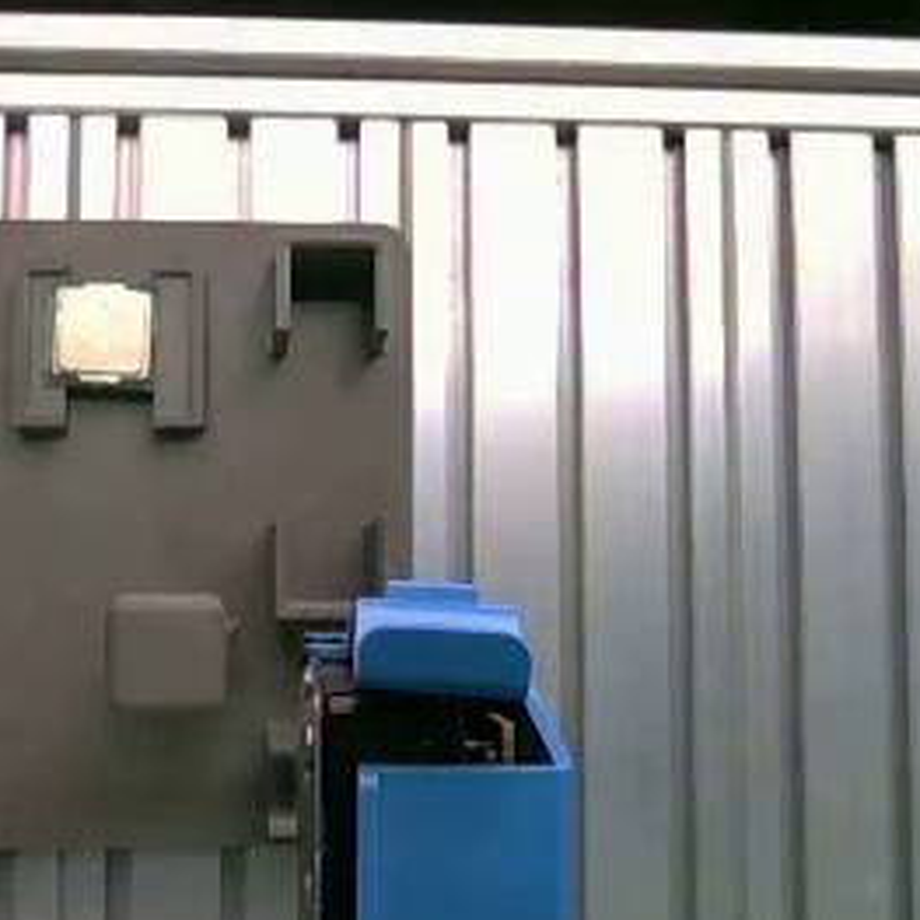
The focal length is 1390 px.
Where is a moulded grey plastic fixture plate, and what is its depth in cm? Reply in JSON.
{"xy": [33, 529], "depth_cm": 47.3}
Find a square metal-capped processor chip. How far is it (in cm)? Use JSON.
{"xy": [103, 320], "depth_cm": 46.7}
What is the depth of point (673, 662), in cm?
49.0
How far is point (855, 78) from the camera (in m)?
0.512
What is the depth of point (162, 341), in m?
0.472
